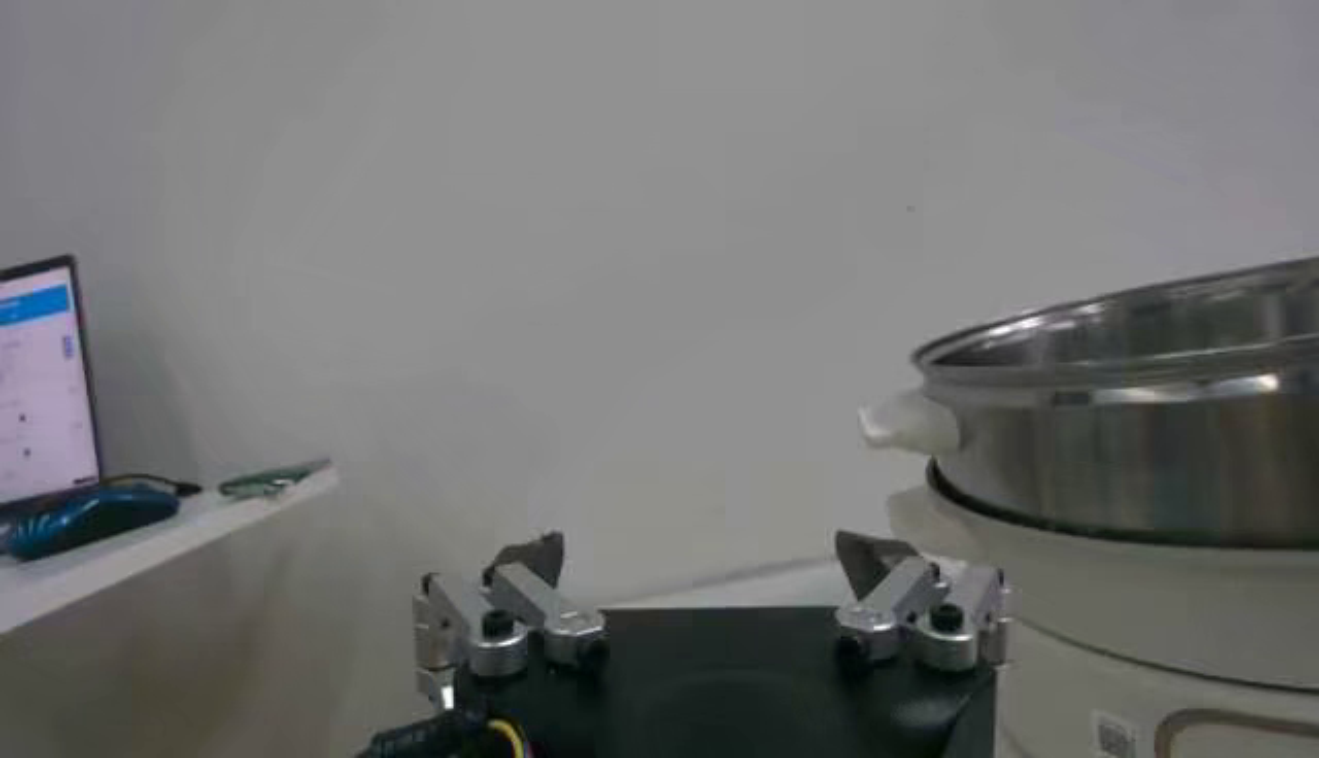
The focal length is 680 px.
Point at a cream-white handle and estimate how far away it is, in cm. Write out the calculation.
Position in the image: (914, 425)
Opposite edges: (860, 422), (957, 422)
Apparent size = 957 − 860 = 97 px
Actual size ≈ 5.1 cm
Distance from the camera = focal length × actual size / apparent size = 680 × 5.1 / 97 = 35.8 cm
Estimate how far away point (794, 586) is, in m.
0.648
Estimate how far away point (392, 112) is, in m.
0.708
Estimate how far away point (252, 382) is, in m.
0.756
